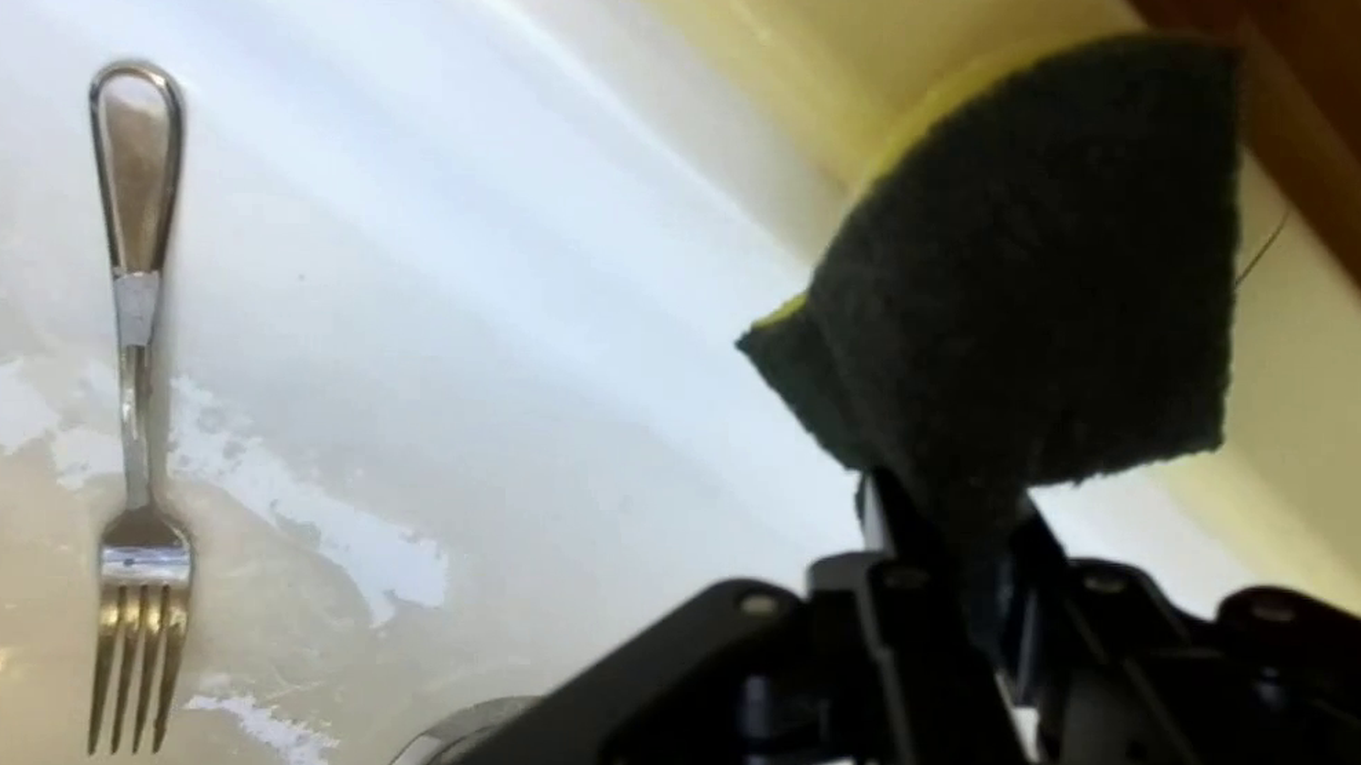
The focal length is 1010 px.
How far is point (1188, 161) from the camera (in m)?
0.122
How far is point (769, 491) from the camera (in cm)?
39.1
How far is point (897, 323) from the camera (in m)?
0.131
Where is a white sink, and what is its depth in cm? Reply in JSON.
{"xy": [491, 352], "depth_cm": 34.7}
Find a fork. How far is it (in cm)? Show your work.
Pixel: (132, 418)
Edges: (140, 749), (143, 62)
Size in the image = sqrt((143 - 140)^2 + (749 - 62)^2) = 687 px
Actual size ≈ 22.9 cm
Distance from the camera = focal length * actual size / size in the image = 1010 * 22.9 / 687 = 33.7 cm
